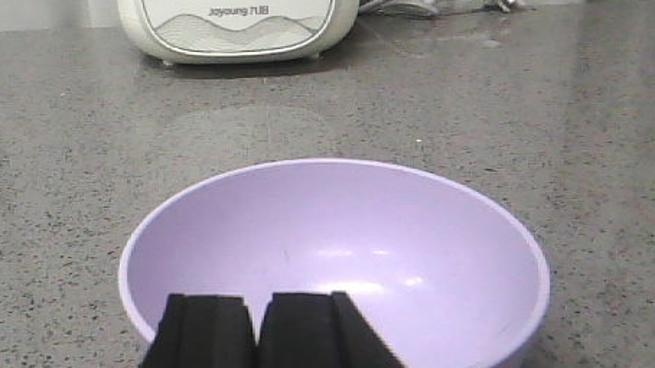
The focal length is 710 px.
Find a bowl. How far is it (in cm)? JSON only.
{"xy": [440, 269], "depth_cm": 26.4}
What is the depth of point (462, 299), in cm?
25.1
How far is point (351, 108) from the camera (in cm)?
49.7
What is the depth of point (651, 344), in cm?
27.0
